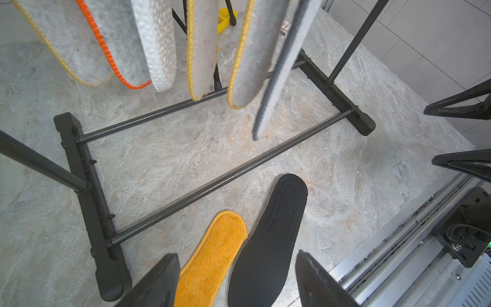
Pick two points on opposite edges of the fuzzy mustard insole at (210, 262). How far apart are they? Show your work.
Physical size ≈ 5.7 cm
Endpoints: (193, 254), (227, 271)
Apparent size = √((227 - 193)² + (271 - 254)²) = 38 px
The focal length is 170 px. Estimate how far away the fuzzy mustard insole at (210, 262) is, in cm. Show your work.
Distance = focal length · physical size / apparent size = 170 · 5.7 / 38 = 25.5 cm
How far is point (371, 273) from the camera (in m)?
0.29
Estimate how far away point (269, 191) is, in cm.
32.4
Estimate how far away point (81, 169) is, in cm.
27.3
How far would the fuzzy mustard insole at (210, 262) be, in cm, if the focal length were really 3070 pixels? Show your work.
Distance = focal length · physical size / apparent size = 3070 · 5.7 / 38 = 460.5 cm
